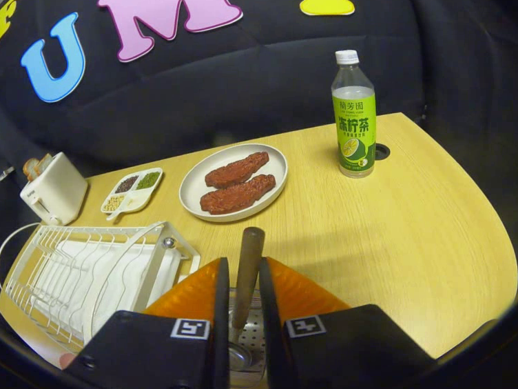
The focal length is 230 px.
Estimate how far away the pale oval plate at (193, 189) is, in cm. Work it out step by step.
Actual size ≈ 20.4 cm
Edges: (182, 204), (286, 162)
Size in pixels = √((286 − 182)² + (204 − 162)²) = 112 px
Distance = focal length × actual size ÷ size in pixels = 230 × 20.4 ÷ 112 = 41.9 cm
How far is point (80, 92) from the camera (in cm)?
53.6
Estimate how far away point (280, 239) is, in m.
0.283
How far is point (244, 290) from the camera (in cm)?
12.4
